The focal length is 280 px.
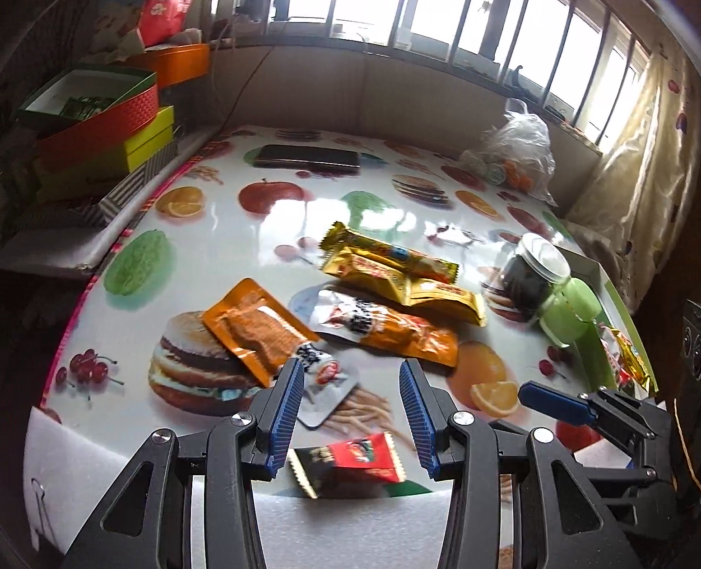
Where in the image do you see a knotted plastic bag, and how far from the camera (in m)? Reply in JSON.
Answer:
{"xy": [518, 150], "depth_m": 0.451}

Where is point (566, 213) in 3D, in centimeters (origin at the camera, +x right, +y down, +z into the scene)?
(68.4, -23.3, 66.5)

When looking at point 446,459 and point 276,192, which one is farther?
point 276,192

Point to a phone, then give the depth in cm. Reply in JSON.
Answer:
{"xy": [305, 157], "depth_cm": 40.2}

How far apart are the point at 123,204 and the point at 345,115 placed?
1.576ft

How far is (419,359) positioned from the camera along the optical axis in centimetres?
20.8

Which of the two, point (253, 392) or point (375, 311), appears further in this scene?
point (375, 311)

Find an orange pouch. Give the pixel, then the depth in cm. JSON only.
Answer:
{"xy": [257, 326], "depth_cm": 19.3}

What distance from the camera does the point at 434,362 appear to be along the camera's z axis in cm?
20.7

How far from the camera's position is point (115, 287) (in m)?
0.193

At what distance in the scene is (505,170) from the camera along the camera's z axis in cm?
49.8

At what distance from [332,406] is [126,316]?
7.43 inches

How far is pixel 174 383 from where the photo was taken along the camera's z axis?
158 millimetres

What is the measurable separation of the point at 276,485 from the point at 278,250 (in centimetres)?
20.2

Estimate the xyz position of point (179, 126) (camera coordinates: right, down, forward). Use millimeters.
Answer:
(-356, -336, 430)

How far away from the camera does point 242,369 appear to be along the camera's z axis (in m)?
0.178

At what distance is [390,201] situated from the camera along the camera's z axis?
36.1cm

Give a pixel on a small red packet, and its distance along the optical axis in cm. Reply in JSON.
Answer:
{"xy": [351, 462], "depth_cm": 13.3}

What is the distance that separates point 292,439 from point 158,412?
0.314 feet

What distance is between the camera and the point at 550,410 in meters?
0.134

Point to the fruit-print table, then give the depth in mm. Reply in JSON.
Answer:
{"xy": [270, 245], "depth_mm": 264}

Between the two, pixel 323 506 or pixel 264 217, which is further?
pixel 264 217
